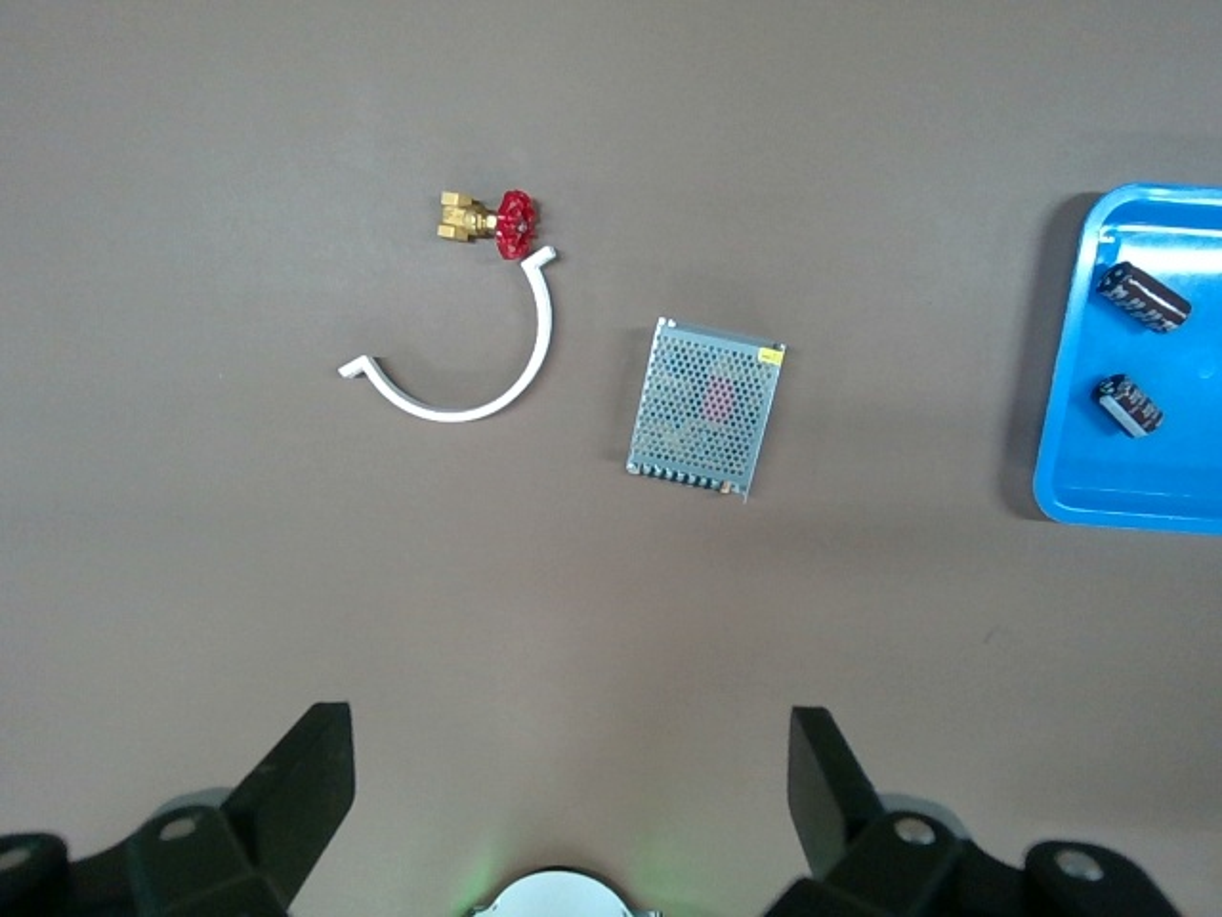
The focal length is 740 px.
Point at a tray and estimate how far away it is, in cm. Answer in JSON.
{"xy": [1070, 384], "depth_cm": 57.1}
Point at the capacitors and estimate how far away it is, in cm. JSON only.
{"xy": [1142, 297], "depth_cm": 55.8}
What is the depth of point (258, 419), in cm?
62.9
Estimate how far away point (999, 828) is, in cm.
69.0
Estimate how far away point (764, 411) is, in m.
0.579
